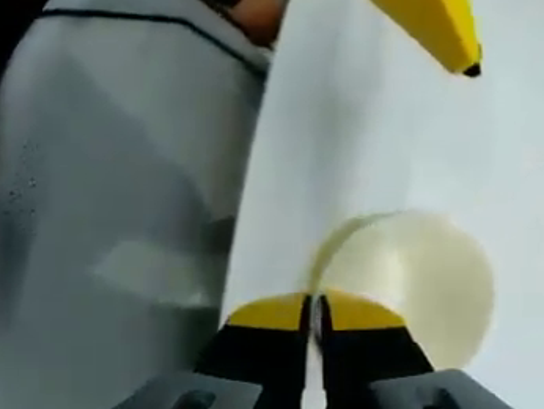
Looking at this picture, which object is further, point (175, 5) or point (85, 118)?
point (175, 5)

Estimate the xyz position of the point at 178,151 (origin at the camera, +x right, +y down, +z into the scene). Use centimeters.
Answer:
(-7.4, -3.9, 25.3)

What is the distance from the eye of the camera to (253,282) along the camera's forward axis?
0.805 ft

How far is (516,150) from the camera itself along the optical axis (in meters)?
0.233

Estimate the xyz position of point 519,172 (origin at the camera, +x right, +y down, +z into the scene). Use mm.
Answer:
(210, -19, 228)

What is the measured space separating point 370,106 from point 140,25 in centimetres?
19.6

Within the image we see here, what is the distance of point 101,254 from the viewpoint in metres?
0.210

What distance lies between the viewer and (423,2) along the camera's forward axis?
0.066 meters

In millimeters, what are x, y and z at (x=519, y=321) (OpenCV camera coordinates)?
(192, 106, 204)

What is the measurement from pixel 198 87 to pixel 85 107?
10.1cm

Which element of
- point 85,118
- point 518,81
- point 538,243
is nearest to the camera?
point 85,118

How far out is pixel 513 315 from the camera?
20.6cm

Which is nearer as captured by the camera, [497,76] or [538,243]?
[538,243]

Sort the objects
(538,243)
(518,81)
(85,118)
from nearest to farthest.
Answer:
(85,118)
(538,243)
(518,81)

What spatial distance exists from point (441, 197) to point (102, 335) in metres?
0.273

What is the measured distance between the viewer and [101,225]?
0.688ft

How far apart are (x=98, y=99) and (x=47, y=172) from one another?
2.36 inches

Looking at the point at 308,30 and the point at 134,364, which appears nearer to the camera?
the point at 134,364

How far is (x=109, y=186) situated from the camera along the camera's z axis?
8.38 inches

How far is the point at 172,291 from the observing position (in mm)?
254

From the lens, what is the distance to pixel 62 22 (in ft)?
0.530

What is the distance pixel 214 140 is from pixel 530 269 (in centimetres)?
28.9

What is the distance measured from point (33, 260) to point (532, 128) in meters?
0.406
